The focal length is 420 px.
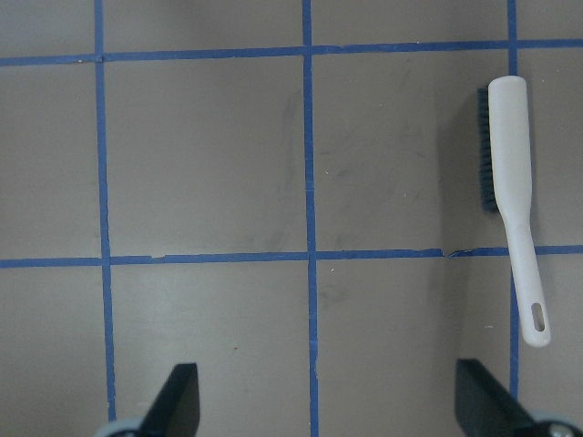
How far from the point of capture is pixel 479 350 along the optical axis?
19.83 inches

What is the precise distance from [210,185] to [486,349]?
383 millimetres

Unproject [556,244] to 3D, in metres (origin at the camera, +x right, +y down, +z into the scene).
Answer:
(0.306, 0.034, 0.496)

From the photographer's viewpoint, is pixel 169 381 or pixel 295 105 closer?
pixel 169 381

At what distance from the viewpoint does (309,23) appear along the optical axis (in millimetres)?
488

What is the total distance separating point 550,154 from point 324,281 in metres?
0.304

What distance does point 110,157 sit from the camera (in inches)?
19.62

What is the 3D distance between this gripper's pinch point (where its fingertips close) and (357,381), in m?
0.380

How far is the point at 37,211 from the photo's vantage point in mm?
503

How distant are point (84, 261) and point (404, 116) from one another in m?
0.418

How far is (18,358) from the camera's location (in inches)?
20.18

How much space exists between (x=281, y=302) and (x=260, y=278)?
39 millimetres

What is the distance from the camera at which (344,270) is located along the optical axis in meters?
0.501

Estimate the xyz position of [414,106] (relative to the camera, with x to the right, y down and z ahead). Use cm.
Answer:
(13.6, -12.8, 49.1)

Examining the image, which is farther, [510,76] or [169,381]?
[510,76]

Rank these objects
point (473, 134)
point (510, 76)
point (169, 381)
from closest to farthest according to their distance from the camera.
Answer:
point (169, 381)
point (510, 76)
point (473, 134)

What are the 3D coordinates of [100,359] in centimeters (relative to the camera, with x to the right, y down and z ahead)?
(-23.9, 17.5, 51.1)

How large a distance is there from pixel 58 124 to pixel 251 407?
1.347ft

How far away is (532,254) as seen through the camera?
43.3cm

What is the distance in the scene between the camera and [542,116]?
0.489m

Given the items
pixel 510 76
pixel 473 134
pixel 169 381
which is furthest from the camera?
pixel 473 134

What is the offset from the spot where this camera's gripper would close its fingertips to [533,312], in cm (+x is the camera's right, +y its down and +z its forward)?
(22.3, 3.6, 25.6)

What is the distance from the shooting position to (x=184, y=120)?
49.5cm

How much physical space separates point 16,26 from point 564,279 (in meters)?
0.714

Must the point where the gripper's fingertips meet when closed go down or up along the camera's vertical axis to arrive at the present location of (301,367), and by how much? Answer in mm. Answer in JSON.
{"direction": "down", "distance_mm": 123}

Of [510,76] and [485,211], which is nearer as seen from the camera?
[510,76]

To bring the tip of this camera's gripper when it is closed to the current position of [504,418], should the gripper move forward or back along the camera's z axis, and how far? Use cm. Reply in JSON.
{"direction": "back", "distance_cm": 4.8}
